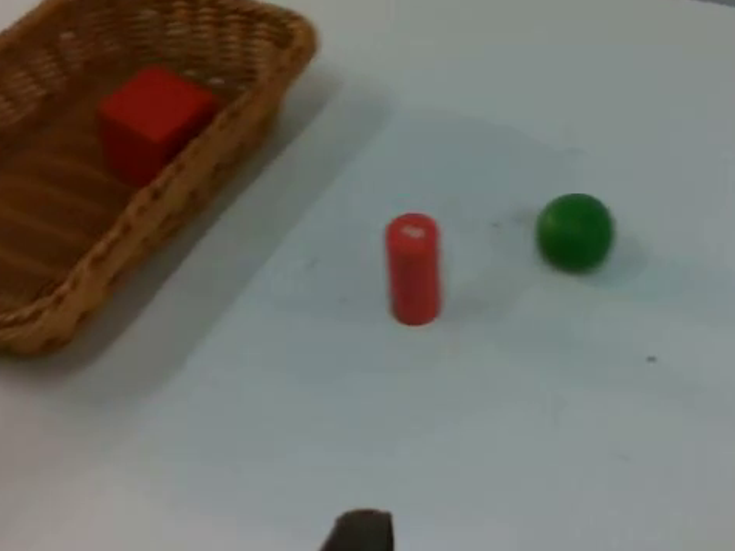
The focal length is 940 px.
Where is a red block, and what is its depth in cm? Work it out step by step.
Position in the image: (150, 118)
Edge pixels: (107, 161), (185, 80)
Apparent size = √((185 − 107)² + (161 − 80)²) = 112 px
Real size ≈ 6.9 cm
Distance from the camera = focal length × real size / apparent size = 940 × 6.9 / 112 = 57.9 cm
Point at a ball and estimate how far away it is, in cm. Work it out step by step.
Position in the image: (574, 226)
Edge pixels: (574, 194), (574, 271)
Apparent size = 271 − 194 = 77 px
Real size ≈ 4.3 cm
Distance from the camera = focal length × real size / apparent size = 940 × 4.3 / 77 = 52.5 cm
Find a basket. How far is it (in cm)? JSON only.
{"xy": [44, 231], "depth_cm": 56.6}
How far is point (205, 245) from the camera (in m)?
0.571
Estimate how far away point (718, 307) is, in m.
0.524
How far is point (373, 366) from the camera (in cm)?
50.5
